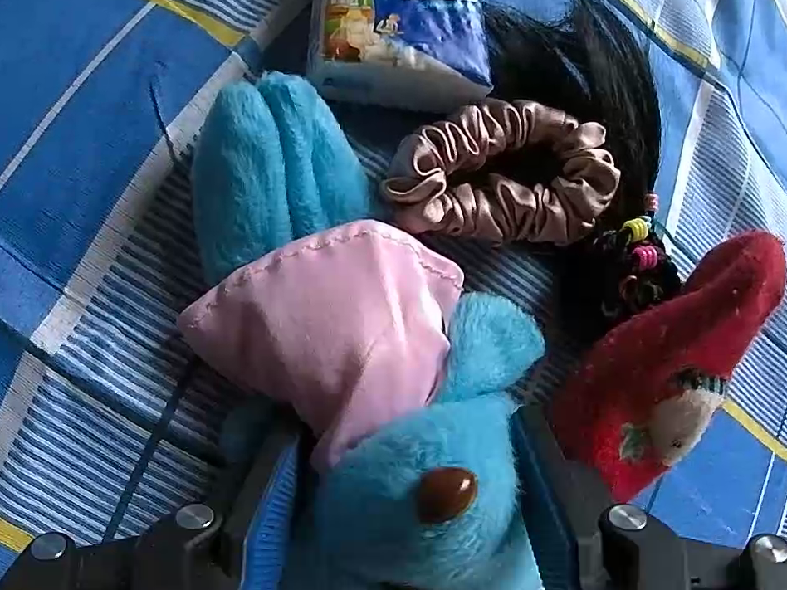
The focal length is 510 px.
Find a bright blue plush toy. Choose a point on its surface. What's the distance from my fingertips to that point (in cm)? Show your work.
Where the fingertips would meet: pixel (412, 424), depth ≈ 12.9 cm
Bright blue plush toy: pixel (334, 316), depth ≈ 10.8 cm
Ahead = object depth - fingertip depth = 10.8 - 12.9 = -2.1 cm
Right of the fingertips ≈ -1.7 cm
Down from the fingertips ≈ -3.0 cm
Straight-line distance = √(ahead² + right² + down²) = √((-2.1)² + (-1.7)² + (-3.0)²) = 4.0 cm
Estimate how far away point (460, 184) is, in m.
0.146
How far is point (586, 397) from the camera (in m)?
0.132
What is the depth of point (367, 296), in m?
0.111
